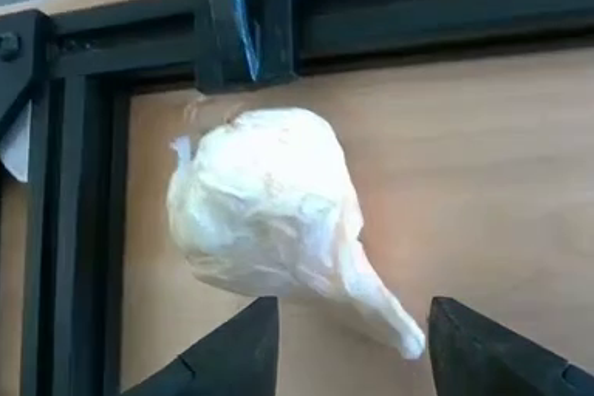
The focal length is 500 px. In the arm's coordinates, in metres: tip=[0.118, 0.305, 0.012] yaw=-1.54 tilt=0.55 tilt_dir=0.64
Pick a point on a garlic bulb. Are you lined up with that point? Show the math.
Garlic bulb: at (266, 229)
Spot straight below the gripper: (344, 320)
Error right in the picture ≈ -0.010 m
Error up in the picture ≈ 0.018 m
Picture right, in the arm's axes = (cos(yaw), sin(yaw)) = (cos(-1.54), sin(-1.54)) = (0.031, -1.000)
Picture up, in the arm's axes = (-sin(yaw), cos(yaw)) = (1.000, 0.031)
Move = error right * picture right + error up * picture up = -0.010 * (0.031, -1.000) + 0.018 * (1.000, 0.031) = (0.018, 0.011) m
New position = tip + move = (0.118, 0.305) + (0.018, 0.011) = (0.136, 0.316) m
Distance to move = sqrt(0.018^2 + 0.011^2) = 0.021 m
Lined up (within 0.02 m)? 0.021 >= 0.02, so no
